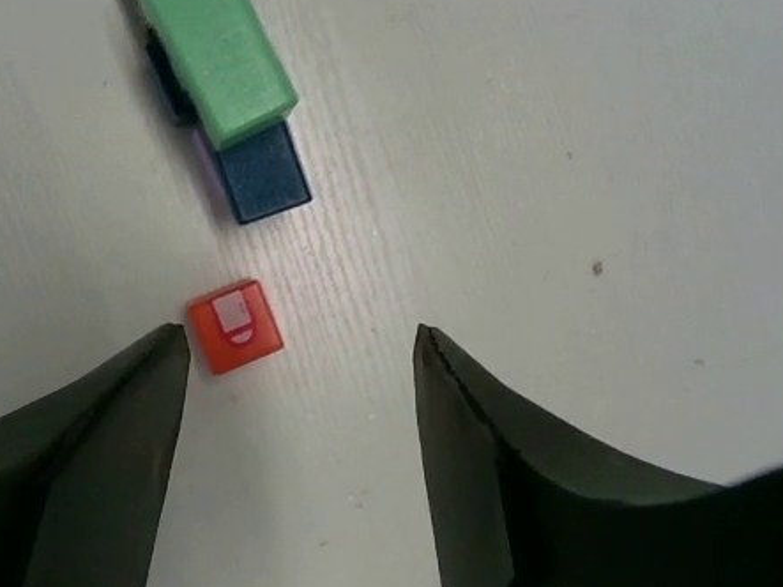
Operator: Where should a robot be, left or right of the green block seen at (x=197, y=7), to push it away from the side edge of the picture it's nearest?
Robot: Left
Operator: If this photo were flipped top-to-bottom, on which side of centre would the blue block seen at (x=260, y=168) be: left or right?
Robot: Left
